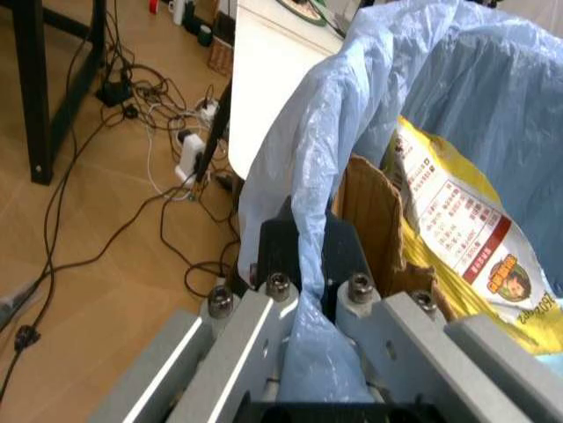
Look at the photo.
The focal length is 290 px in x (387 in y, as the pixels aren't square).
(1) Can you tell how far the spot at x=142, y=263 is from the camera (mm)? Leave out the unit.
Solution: 1053
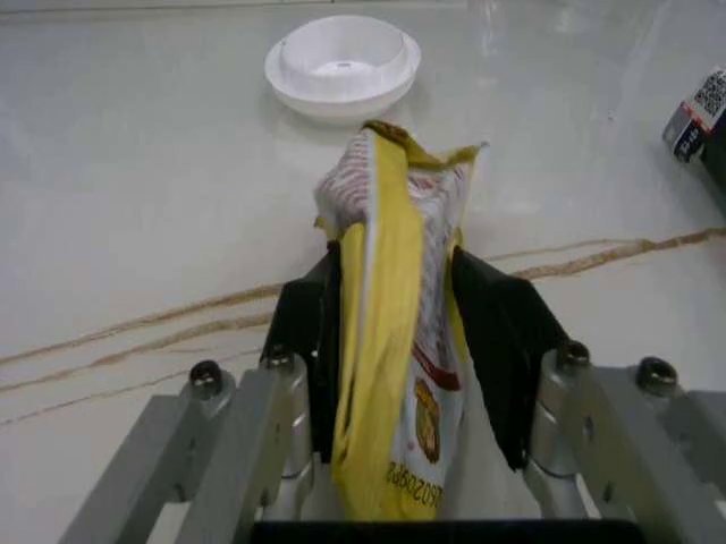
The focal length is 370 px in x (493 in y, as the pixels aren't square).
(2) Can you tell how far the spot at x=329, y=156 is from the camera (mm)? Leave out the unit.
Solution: 205
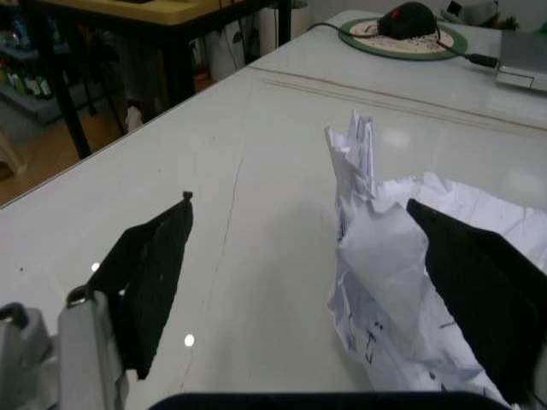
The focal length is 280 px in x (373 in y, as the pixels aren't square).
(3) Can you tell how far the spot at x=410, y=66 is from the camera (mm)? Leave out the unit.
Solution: 411
